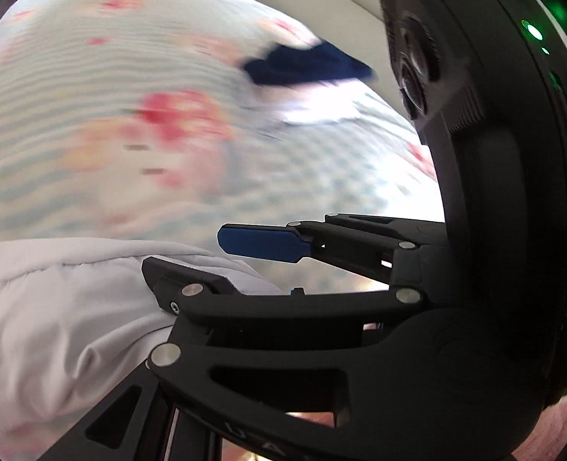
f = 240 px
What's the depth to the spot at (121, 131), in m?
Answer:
0.202 meters
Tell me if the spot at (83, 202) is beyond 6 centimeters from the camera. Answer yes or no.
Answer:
yes
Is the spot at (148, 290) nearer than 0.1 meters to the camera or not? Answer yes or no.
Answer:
no
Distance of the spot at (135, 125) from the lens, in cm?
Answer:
21.6 centimeters
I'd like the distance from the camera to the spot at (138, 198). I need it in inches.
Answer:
7.5 inches
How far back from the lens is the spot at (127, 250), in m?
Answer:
0.140 meters
